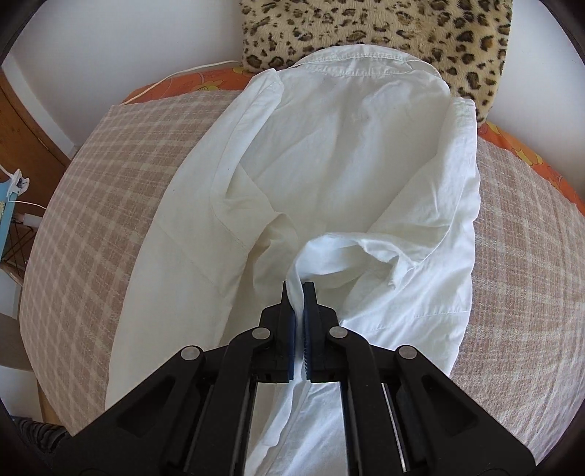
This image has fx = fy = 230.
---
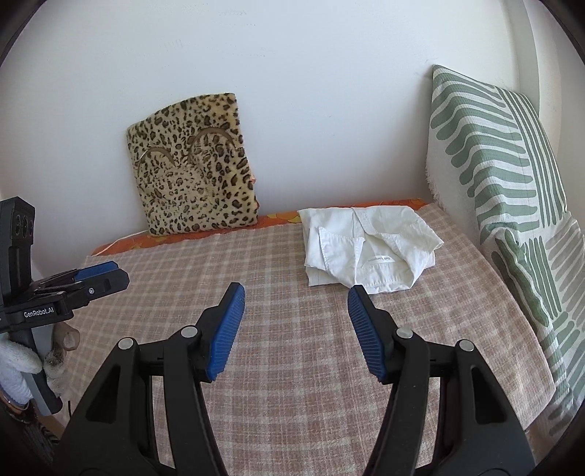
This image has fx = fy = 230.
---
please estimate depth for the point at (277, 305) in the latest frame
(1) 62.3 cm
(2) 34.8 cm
(2)
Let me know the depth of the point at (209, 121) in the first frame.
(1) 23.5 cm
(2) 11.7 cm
(1)
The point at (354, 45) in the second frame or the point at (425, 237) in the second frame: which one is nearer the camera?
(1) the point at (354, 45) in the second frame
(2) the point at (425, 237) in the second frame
(2)
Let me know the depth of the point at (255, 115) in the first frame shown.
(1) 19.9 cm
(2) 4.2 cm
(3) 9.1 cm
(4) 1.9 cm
(1)
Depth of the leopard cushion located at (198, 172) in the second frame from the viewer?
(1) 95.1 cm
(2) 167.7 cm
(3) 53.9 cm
(3)
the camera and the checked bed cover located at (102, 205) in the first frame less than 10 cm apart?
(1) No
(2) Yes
(1)
